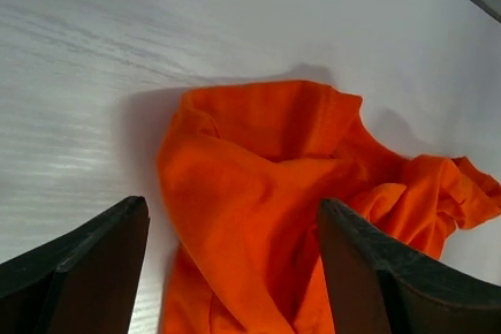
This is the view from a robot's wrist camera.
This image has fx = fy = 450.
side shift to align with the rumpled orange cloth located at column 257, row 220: 1 centimetre right
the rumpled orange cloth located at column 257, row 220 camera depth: 22 centimetres
